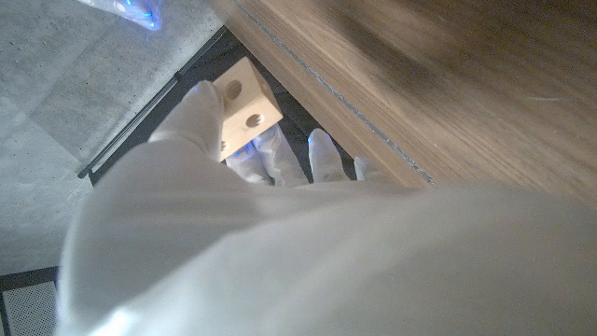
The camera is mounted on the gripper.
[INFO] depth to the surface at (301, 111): 644 mm.
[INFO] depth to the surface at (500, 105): 125 mm.
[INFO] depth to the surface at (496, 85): 119 mm.
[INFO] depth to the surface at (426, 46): 138 mm.
